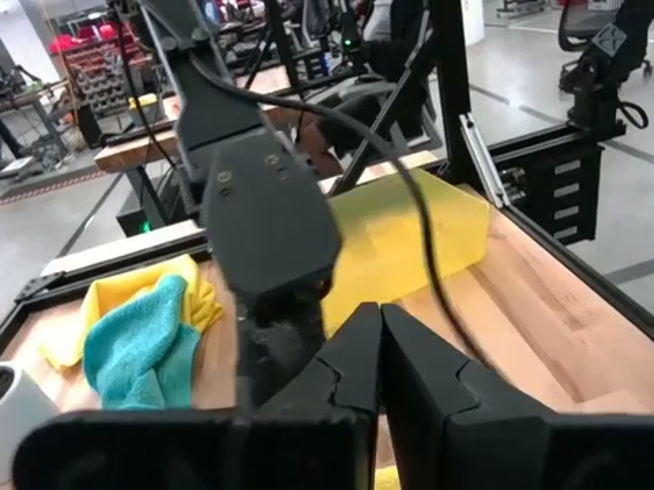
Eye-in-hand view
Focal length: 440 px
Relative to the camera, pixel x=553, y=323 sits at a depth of 42.2cm.
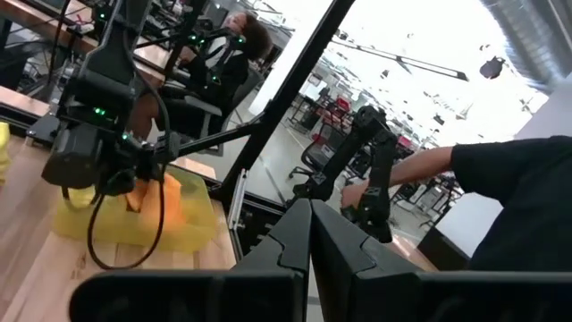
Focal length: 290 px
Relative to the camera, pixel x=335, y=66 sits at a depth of 469.1cm.
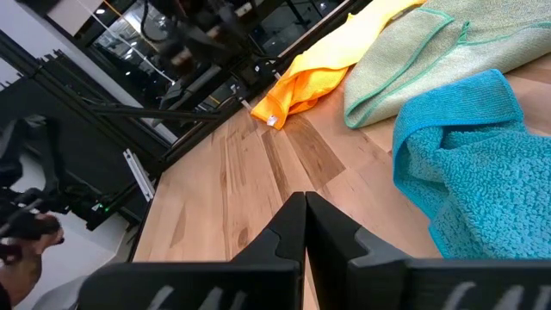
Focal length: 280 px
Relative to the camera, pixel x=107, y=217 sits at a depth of 80.1cm.
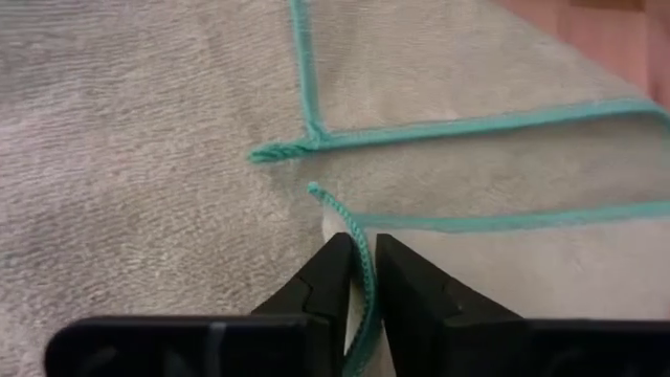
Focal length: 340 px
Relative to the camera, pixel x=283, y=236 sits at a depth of 14.1cm.
